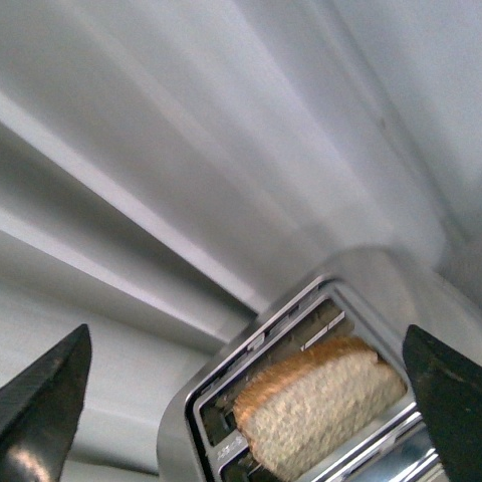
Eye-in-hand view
Estimate the distance from the fingertips to the toaster at pixel (x=368, y=293). (Unit: cm) Answer: 20
Is the bread at pixel (x=309, y=402) to the gripper's left or to its right? Answer: right
The bread at pixel (x=309, y=402) - up or down from the gripper's centerline in the wrist image? Answer: down
If we only count the gripper's forward direction, how far is the bread at pixel (x=309, y=402) from the fingertips (cm)? Answer: 9
